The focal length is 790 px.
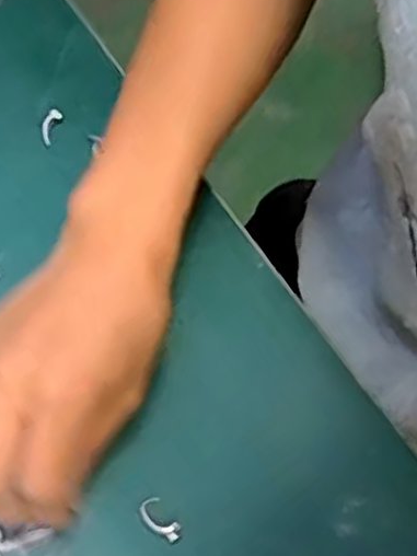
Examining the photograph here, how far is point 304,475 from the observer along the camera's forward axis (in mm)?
344

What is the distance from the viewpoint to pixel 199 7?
1.233ft

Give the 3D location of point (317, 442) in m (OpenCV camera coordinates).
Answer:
(0.050, 0.075, 0.351)

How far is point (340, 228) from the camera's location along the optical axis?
1.585ft

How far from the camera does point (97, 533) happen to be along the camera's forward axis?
1.079 feet

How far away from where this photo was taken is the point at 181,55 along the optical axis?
14.51 inches

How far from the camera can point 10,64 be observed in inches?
18.00

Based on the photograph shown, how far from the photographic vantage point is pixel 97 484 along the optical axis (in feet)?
1.101

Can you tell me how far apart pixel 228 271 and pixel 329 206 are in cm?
13.8

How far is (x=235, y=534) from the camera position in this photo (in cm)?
33.0

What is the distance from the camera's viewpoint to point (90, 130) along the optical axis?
16.95 inches

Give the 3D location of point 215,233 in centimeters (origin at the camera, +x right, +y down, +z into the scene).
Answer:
(0.3, -2.0, 39.1)

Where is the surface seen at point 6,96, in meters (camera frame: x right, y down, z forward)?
(-0.109, -0.095, 0.445)

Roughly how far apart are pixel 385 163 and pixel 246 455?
139 mm
